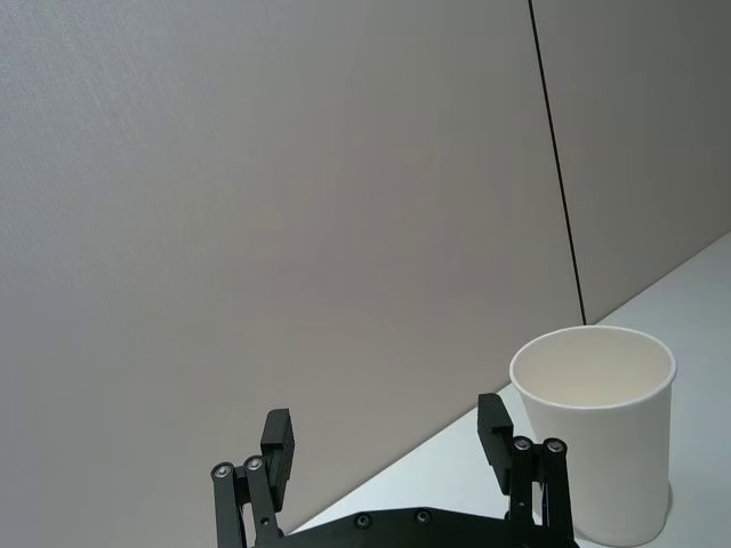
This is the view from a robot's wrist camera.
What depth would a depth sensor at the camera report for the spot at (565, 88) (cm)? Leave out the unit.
44.0
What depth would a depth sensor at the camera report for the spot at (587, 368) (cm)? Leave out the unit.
28.6
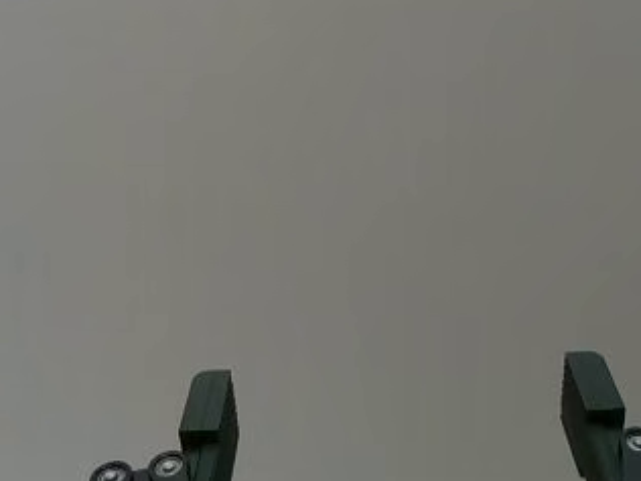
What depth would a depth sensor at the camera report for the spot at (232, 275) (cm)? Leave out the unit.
33.1
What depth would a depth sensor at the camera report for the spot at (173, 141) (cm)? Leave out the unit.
32.9
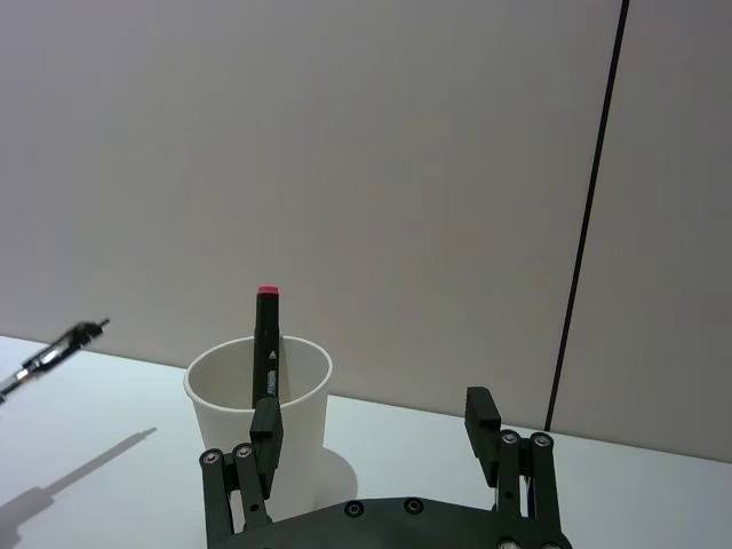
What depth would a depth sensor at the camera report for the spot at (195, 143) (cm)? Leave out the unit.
39.6
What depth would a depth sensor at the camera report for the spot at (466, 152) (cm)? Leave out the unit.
33.6
